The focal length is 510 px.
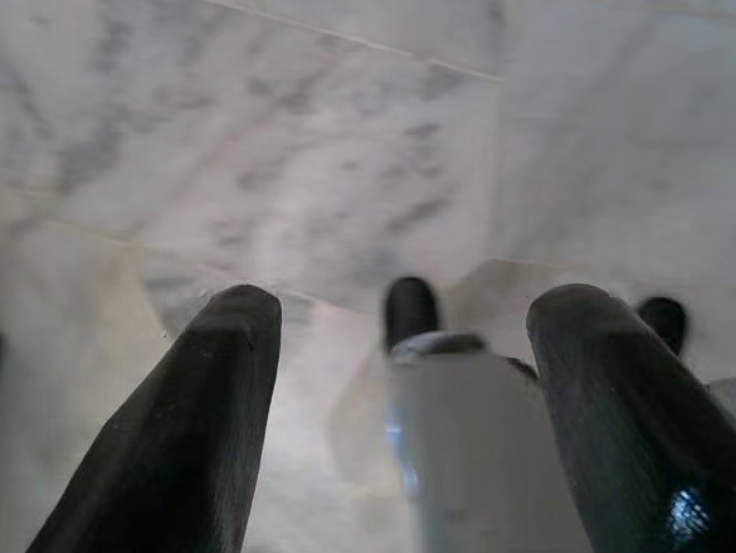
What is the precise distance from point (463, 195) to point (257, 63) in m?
0.298

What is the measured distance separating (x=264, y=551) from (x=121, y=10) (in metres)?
0.707

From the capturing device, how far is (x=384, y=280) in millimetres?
628

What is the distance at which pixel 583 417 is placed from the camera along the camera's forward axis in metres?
0.079

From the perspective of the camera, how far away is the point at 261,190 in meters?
0.630

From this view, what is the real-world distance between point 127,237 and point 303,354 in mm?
272

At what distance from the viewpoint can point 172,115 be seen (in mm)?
632

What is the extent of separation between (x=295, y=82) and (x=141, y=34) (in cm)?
20.3

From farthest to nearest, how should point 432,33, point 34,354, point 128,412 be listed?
point 34,354 → point 432,33 → point 128,412

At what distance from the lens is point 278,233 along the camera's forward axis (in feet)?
2.073

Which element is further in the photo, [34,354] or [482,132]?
[34,354]

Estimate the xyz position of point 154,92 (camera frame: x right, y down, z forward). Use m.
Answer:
(-0.266, -0.229, 0.632)

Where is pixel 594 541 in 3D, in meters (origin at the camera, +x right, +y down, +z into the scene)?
(0.033, 0.038, 0.073)

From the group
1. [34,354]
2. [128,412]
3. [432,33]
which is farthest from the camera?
[34,354]

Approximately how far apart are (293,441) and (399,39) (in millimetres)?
510

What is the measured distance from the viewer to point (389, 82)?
24.09 inches

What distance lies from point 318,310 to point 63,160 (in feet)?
1.259

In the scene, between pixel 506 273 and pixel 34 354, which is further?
pixel 34 354

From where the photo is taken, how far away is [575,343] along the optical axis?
8.0 cm

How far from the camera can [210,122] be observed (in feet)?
2.063

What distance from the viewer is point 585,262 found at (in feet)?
2.017

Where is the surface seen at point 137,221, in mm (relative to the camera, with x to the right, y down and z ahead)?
(-293, -71, 648)

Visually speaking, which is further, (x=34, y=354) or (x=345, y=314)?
(x=34, y=354)
